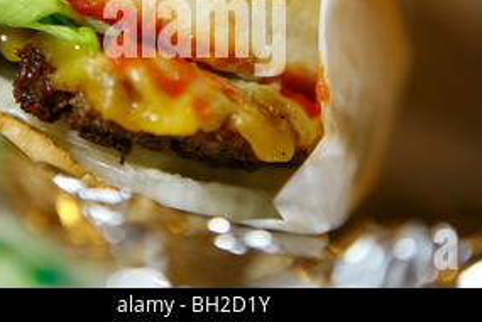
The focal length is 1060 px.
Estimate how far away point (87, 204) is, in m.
0.228
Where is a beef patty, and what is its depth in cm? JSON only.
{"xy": [60, 100], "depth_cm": 23.7}
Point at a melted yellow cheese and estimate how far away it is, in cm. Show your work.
Position in the image: (176, 97)
Edge pixels: (0, 46), (318, 138)
Apparent size = √((318 − 0)² + (138 − 46)²) = 331 px
Actual size ≈ 7.2 cm
Distance from the camera = focal length × actual size / apparent size = 1060 × 7.2 / 331 = 23.1 cm
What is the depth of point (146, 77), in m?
0.229
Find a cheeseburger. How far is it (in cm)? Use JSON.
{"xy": [63, 17], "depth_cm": 23.6}
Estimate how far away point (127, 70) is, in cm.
23.0
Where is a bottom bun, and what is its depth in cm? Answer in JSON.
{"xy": [90, 156], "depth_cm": 24.4}
